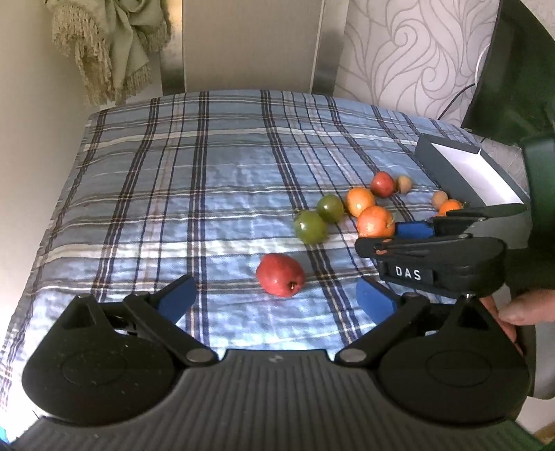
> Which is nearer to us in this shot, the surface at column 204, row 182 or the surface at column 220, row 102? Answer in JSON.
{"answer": "surface at column 204, row 182"}
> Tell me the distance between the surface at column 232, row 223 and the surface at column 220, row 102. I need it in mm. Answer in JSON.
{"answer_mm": 257}
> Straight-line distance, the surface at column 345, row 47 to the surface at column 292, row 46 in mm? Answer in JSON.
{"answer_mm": 151}
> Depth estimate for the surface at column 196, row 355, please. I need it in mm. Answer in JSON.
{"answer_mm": 61}
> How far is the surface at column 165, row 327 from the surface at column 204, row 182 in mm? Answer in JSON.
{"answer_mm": 232}
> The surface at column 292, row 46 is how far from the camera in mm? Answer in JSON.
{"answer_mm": 468}
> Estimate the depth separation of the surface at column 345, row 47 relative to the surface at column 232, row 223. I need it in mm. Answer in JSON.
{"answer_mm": 272}
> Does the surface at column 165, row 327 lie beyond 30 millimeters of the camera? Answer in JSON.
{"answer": true}
